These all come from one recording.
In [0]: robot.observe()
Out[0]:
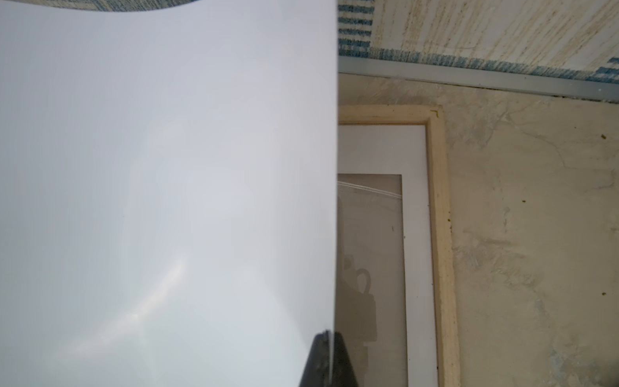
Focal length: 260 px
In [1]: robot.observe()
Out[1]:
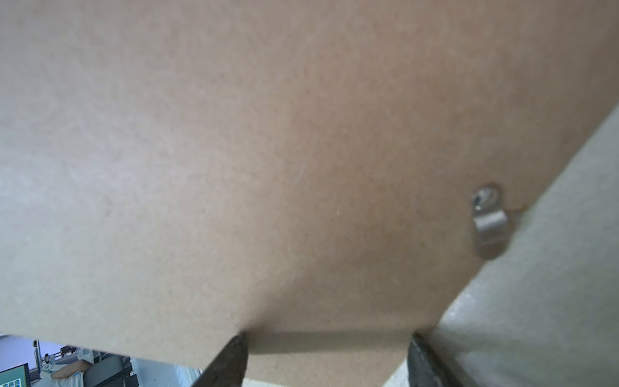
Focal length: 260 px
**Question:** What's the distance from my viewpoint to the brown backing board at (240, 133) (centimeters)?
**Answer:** Maybe 6.1 cm.

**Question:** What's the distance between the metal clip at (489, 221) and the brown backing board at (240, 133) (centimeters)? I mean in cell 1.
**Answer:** approx 6.7 cm

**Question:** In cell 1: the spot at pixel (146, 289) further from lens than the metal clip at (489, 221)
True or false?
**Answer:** True.

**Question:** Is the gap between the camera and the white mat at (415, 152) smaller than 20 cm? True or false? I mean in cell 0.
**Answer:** False.

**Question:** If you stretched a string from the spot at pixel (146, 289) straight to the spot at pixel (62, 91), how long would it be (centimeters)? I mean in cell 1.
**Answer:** About 5.7 cm.

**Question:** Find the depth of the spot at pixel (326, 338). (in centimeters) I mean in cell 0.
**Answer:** Close to 8.8 cm.

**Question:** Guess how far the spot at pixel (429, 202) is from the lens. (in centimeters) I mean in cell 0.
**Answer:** 26.0 cm from the camera.

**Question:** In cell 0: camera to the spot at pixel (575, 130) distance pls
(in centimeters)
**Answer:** 26.3 cm.

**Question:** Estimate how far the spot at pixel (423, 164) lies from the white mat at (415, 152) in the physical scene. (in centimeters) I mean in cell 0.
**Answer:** Roughly 1.5 cm in a straight line.

